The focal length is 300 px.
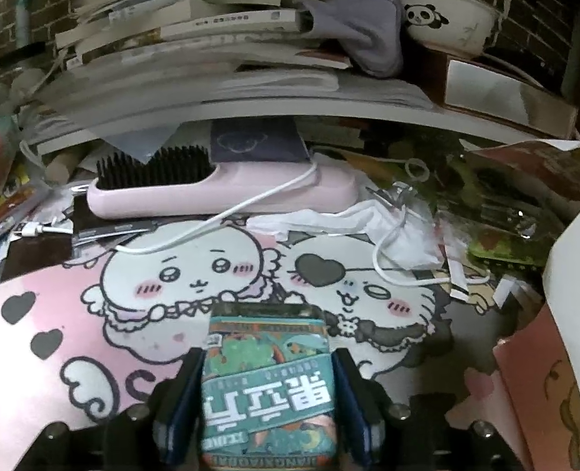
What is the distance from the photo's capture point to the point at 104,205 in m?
0.17

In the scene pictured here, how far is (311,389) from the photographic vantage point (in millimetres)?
90

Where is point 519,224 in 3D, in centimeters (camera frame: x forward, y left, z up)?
(13.4, -13.2, 1.2)

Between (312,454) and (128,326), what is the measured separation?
0.355 ft

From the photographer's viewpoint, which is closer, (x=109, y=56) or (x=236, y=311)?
(x=236, y=311)

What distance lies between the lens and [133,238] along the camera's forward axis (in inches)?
7.04

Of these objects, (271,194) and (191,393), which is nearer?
(191,393)

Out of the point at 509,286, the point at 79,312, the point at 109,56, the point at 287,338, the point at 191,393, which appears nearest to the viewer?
the point at 191,393

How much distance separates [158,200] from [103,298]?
73 mm

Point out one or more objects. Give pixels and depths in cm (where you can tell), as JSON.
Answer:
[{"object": "pink hairbrush", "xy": [222, 191], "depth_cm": 19.1}, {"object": "teal label", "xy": [271, 386], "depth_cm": 9.0}, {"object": "pink cartoon desk mat", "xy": [3, 386]}]

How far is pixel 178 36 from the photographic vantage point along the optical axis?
0.21m

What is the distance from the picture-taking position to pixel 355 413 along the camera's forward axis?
75 millimetres

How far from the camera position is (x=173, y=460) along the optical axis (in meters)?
0.06

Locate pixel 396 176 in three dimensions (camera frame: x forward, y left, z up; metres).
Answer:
(0.259, -0.098, 0.056)

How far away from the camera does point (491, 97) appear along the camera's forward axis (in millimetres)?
194

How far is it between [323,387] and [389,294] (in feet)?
0.30

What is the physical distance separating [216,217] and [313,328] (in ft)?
0.35

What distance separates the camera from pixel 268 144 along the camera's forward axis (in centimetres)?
23.3
